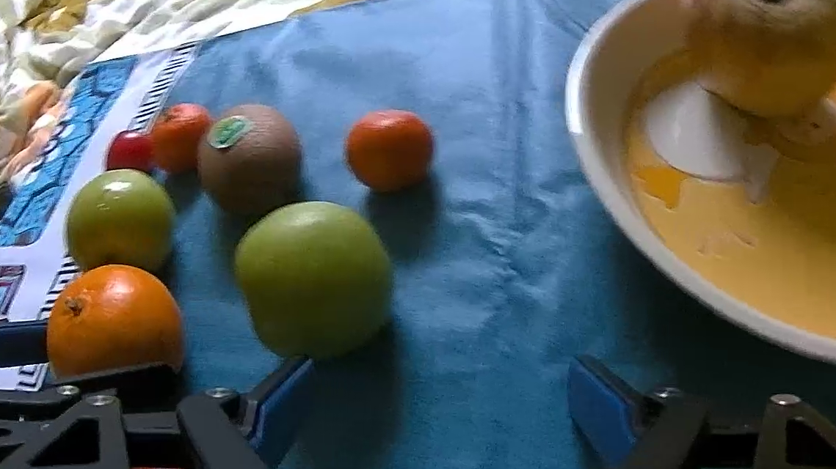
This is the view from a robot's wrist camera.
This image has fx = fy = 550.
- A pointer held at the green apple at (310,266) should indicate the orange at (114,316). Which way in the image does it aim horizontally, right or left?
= left
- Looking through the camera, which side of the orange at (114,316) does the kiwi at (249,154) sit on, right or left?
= right
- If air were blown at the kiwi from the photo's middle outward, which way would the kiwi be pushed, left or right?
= left
